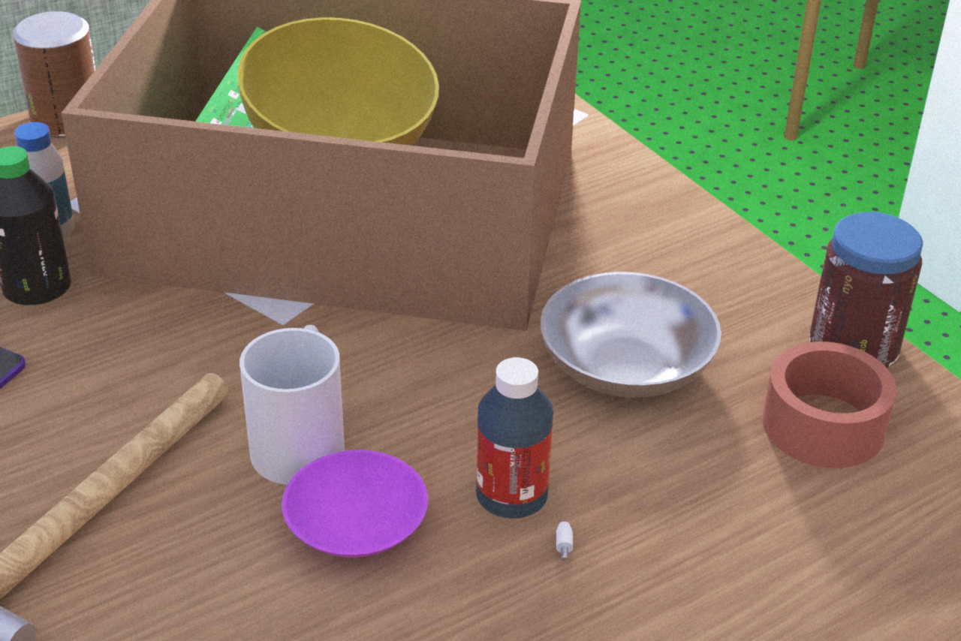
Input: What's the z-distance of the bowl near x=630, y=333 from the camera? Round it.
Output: 1.3 m
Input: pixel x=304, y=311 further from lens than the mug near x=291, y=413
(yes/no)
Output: yes
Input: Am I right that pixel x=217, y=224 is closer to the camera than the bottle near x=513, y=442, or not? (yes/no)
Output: no
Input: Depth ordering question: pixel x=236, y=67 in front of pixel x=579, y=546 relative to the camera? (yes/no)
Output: no
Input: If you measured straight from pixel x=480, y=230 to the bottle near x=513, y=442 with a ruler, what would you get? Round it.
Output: 0.2 m
